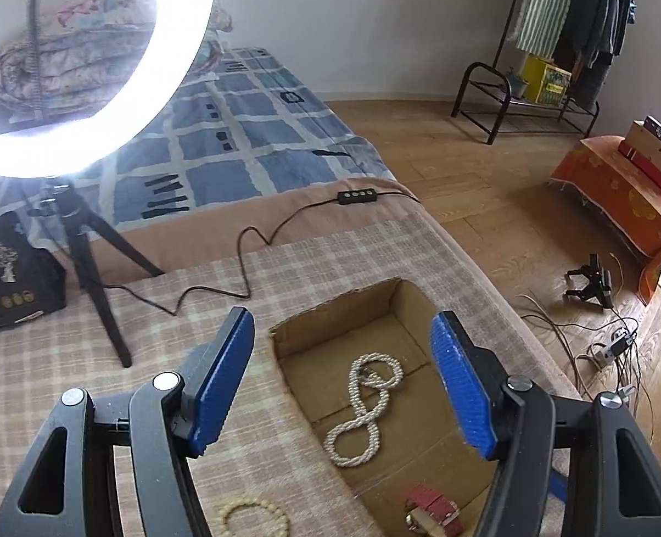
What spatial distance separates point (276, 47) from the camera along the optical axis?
1.255 metres

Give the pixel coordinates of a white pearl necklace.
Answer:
(364,409)

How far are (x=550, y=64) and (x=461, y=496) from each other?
83.80 inches

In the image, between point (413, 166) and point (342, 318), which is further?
point (413, 166)

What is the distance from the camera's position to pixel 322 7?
1175 mm

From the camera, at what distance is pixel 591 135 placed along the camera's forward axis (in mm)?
2078

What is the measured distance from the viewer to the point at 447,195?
1172 millimetres

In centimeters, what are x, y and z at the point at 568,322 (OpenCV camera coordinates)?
(72.4, 18.7, 84.6)

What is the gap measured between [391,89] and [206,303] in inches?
67.96

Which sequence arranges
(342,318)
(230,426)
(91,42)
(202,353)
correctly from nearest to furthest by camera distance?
1. (202,353)
2. (230,426)
3. (342,318)
4. (91,42)

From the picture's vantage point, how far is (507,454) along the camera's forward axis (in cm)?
5.7

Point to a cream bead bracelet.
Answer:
(255, 525)

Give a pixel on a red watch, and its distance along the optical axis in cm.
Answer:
(435, 510), 21.0 cm

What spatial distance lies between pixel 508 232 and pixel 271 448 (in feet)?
3.578

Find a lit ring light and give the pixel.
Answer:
(59, 29)

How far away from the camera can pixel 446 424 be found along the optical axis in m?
0.316

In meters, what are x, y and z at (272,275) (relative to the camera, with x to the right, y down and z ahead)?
(-0.072, 0.010, 0.420)

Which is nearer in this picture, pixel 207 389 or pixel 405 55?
pixel 207 389

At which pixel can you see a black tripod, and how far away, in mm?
(87, 271), 262 mm

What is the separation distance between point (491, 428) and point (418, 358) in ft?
1.014

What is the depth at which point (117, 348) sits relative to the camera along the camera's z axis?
305 mm

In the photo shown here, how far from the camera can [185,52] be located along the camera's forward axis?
17.1cm

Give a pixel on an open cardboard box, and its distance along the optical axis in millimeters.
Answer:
[332, 315], 347 millimeters
